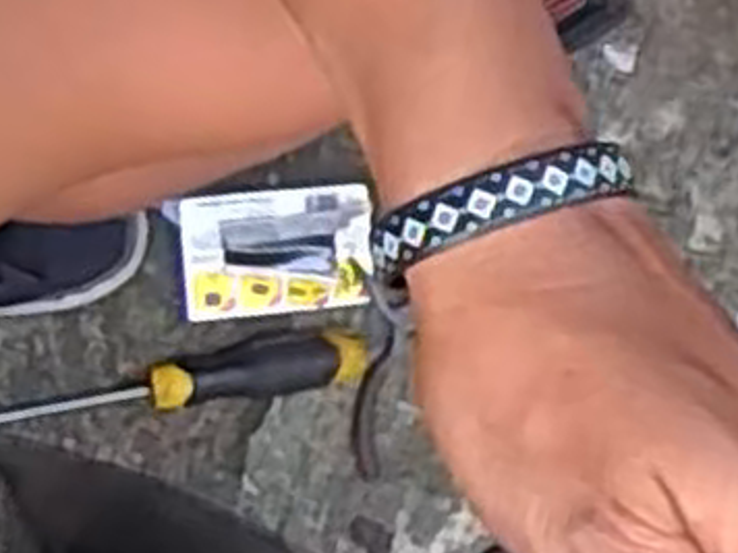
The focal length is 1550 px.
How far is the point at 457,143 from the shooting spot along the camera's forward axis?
0.310 meters

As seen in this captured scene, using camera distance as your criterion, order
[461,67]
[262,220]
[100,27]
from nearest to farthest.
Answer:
[461,67] → [100,27] → [262,220]

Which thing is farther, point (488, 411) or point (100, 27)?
point (100, 27)

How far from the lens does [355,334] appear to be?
817 millimetres

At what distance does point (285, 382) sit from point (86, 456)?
0.362 ft

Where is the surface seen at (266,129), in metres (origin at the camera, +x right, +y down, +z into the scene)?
(-0.030, -0.042, 0.452)

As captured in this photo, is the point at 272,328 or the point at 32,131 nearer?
the point at 32,131

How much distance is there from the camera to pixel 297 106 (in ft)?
1.445

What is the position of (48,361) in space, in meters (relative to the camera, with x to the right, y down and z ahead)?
(-0.165, 0.043, 0.789)

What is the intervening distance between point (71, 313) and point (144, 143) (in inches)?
13.69

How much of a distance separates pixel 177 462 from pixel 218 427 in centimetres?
2.9

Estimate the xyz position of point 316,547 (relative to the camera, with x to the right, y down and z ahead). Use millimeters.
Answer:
(-27, 143, 813)

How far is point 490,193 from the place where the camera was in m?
0.302

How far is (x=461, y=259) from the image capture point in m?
0.305

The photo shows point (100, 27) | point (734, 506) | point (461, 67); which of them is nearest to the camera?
point (734, 506)

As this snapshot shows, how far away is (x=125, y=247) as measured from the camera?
2.531 ft

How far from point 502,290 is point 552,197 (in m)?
0.021

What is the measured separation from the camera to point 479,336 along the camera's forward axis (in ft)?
0.978

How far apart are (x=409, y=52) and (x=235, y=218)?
19.57 inches

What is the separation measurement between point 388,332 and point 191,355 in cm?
10.6

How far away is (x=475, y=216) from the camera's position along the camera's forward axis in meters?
0.303

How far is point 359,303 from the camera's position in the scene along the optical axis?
82.6 cm

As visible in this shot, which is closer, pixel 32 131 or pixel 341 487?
pixel 32 131
